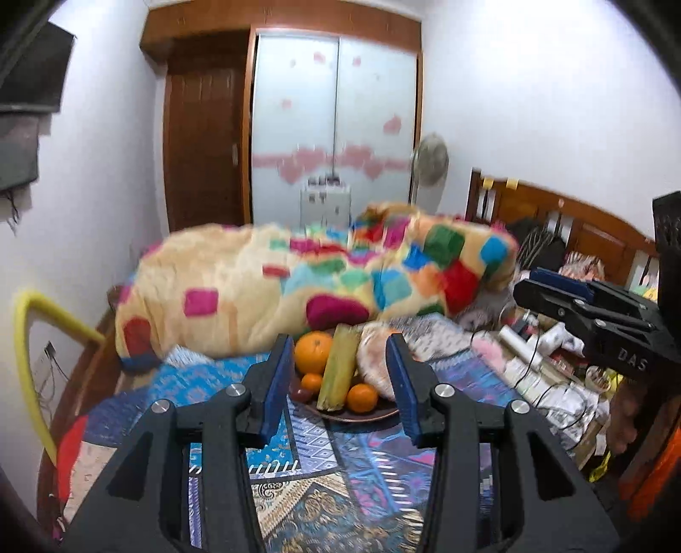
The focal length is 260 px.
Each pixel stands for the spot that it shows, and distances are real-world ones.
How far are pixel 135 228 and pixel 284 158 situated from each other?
4.643 feet

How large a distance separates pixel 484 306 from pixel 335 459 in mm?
722

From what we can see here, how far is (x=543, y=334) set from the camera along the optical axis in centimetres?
70.0

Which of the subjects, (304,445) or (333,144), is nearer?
(304,445)

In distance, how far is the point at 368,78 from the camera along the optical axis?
5.833 ft

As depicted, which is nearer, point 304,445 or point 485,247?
point 304,445

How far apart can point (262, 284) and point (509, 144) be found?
1.624m

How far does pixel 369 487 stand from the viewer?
0.203 metres

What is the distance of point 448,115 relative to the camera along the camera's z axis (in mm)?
1710

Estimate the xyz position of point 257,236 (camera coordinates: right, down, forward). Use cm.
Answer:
(-33.4, -15.0, 100.0)

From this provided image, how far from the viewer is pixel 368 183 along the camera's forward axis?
218.8 cm

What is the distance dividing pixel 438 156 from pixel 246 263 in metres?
1.635

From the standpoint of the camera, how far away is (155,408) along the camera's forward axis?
61 millimetres

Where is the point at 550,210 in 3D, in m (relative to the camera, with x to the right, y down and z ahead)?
(1.138, -0.348, 1.054)

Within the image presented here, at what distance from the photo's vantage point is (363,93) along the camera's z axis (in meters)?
1.835

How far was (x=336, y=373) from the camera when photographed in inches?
11.79

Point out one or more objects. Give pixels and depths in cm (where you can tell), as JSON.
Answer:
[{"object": "dark red fruit", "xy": [300, 393], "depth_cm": 30.1}, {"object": "yellow-green stalk", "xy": [338, 368], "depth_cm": 30.4}, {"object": "bulky blanket", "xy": [298, 280], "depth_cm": 64.7}, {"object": "yellow tube", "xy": [25, 349]}]

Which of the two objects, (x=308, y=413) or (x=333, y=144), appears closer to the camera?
(x=308, y=413)
